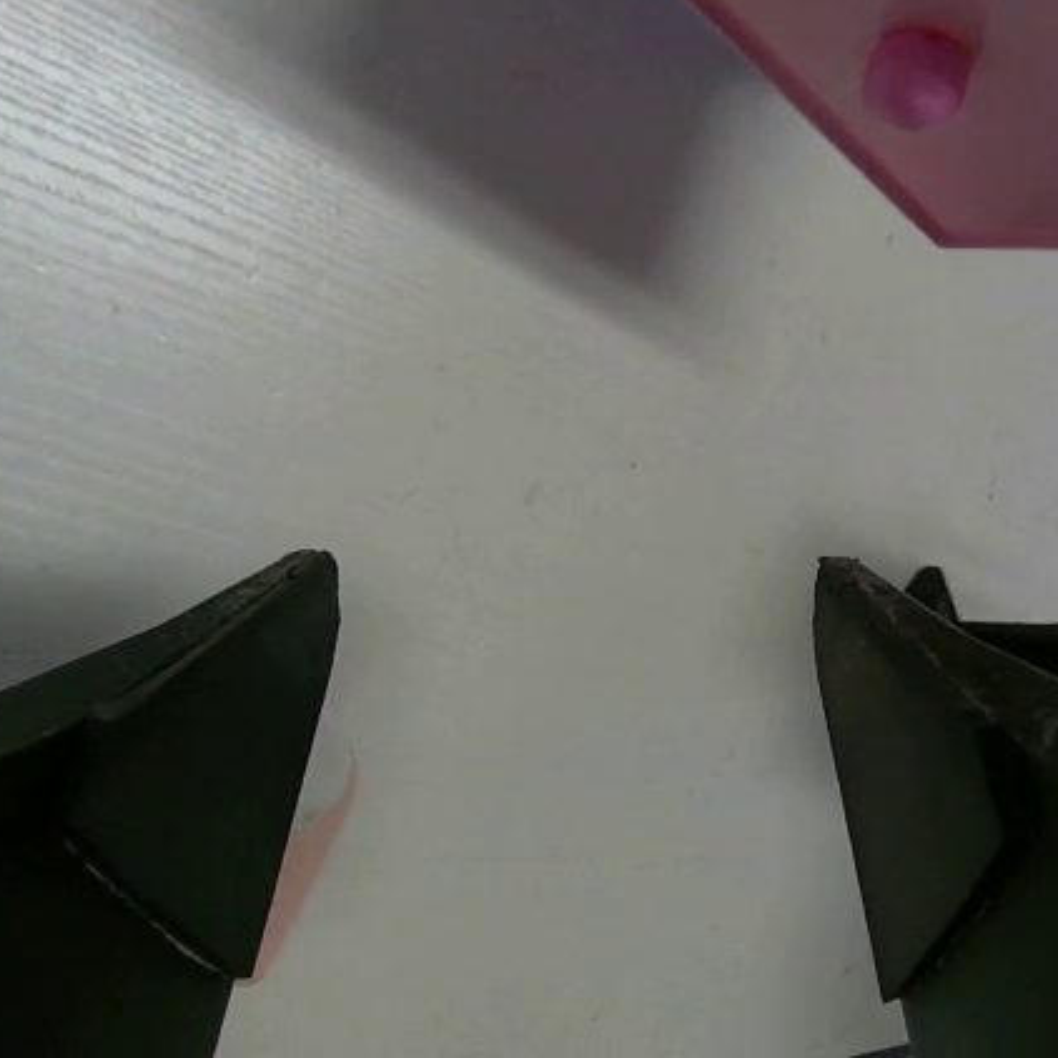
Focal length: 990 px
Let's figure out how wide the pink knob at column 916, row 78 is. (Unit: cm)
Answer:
1.9
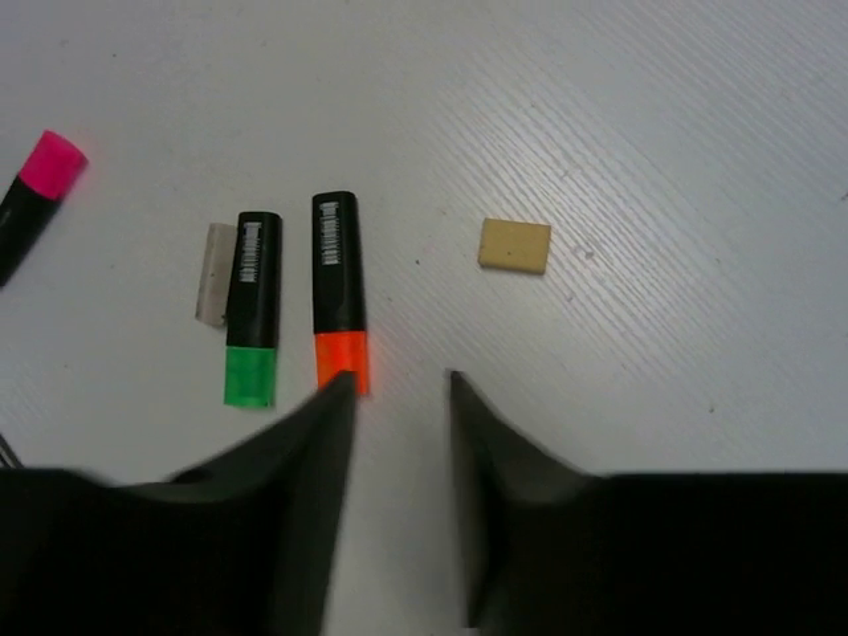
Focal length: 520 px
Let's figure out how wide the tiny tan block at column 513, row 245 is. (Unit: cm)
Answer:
3.1
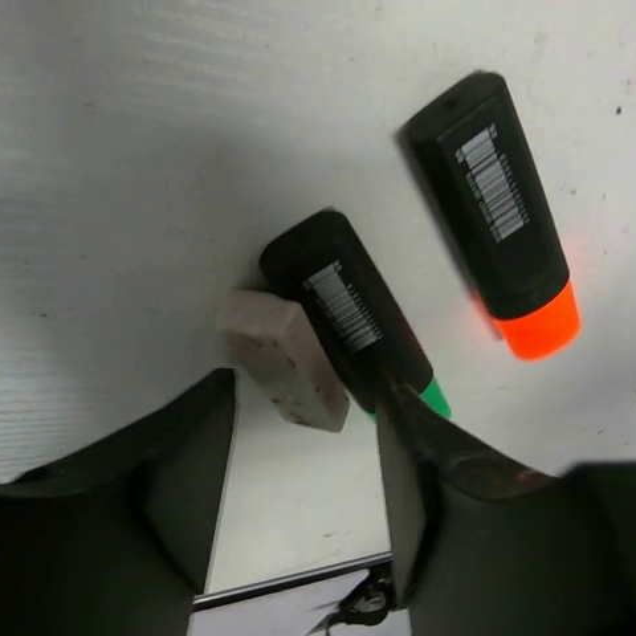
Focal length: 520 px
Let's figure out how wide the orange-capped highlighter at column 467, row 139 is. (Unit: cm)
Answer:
2.5
